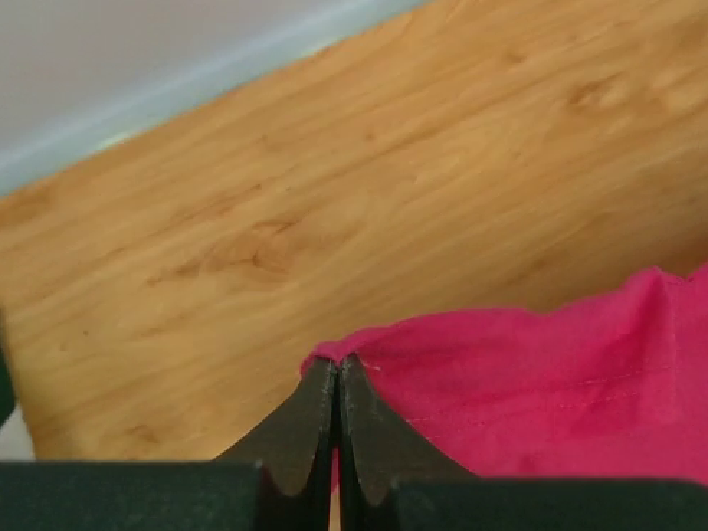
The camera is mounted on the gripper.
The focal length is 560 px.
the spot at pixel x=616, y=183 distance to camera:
46.8 centimetres
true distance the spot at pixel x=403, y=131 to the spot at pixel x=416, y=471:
43.4 centimetres
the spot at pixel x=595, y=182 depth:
46.9 centimetres
